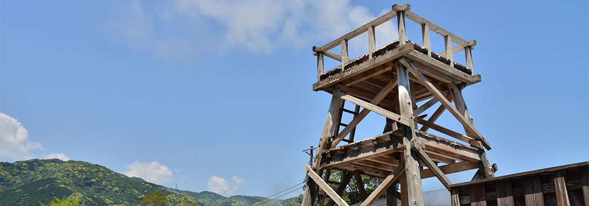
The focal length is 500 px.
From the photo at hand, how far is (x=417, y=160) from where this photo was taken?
12.0 metres

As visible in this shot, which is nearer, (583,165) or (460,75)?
(583,165)

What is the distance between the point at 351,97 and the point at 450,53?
9.85 feet

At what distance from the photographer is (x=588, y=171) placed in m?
7.80

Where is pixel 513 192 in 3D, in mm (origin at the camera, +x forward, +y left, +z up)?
(8758, -3802, -1561)

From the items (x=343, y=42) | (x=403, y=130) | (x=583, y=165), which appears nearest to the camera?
(x=583, y=165)

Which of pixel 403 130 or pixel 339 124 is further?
pixel 339 124

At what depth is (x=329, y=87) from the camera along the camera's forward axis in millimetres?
15008

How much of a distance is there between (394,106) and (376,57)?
3.59 meters

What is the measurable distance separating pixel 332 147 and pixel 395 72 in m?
2.80

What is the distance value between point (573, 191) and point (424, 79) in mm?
5438

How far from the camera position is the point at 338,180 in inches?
1703

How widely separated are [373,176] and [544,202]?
27.5ft

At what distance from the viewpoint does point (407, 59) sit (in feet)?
42.4

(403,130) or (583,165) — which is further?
(403,130)

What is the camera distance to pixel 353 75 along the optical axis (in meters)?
14.0

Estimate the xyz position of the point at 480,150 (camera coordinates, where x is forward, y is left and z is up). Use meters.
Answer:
(13.55, -4.99, -1.29)

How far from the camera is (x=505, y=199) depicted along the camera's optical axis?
883 centimetres

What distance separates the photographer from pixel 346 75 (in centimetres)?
1416

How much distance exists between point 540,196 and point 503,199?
2.20 feet

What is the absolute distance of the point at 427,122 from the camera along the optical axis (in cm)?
1530

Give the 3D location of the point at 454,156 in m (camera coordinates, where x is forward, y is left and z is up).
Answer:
(13.21, -4.19, -1.40)

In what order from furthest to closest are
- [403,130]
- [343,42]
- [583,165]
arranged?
1. [343,42]
2. [403,130]
3. [583,165]
